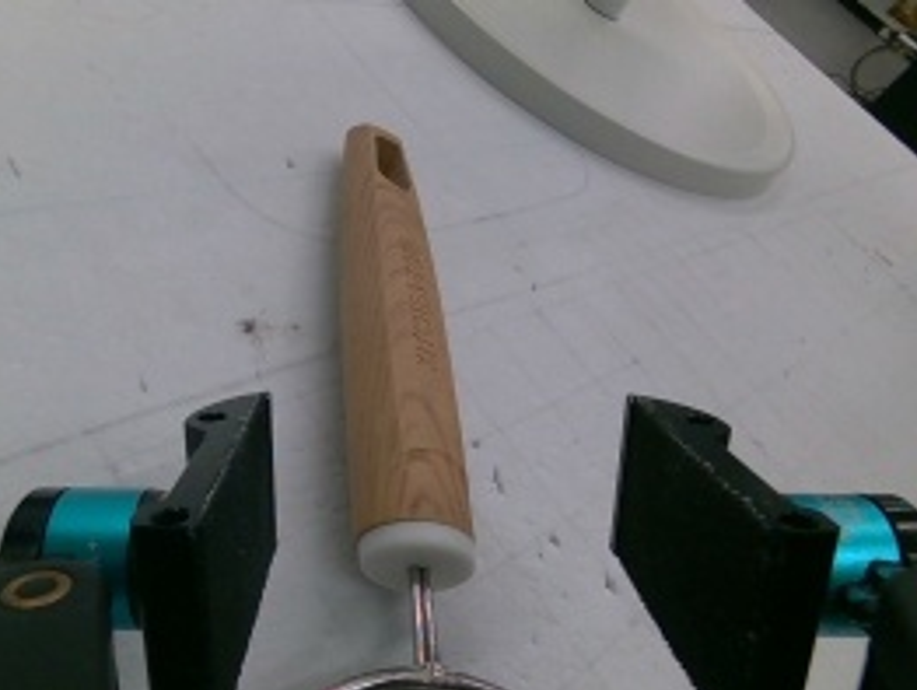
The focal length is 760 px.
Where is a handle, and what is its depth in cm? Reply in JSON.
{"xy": [404, 425], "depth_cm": 11.9}
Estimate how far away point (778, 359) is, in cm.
24.1
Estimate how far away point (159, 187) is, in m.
0.17
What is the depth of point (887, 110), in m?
2.51
